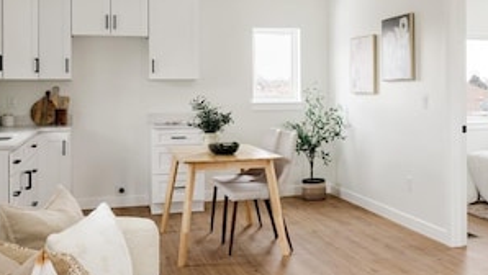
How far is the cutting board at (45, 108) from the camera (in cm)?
641.4
